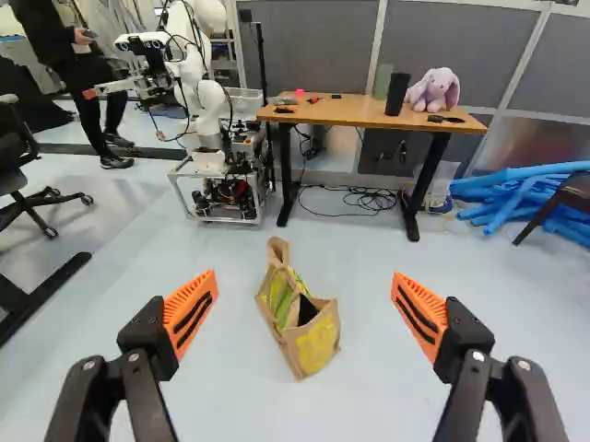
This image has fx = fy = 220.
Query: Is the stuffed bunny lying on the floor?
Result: No, it's on the table.
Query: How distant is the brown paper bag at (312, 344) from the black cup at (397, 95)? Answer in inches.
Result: Approximately 43.7 inches
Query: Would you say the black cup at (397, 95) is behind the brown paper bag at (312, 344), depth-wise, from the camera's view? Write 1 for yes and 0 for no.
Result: 1
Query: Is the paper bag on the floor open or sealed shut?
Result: The paper bag is open.
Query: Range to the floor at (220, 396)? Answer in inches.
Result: Approximately 31.8 inches
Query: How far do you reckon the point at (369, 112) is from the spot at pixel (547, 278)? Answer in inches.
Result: Approximately 52.8 inches
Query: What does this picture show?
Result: A gripper with orange fingertips faces a brown and yellow paper bag on the floor of a lab, with a white robot arm, a wooden-topped table and a person's legs in the background.
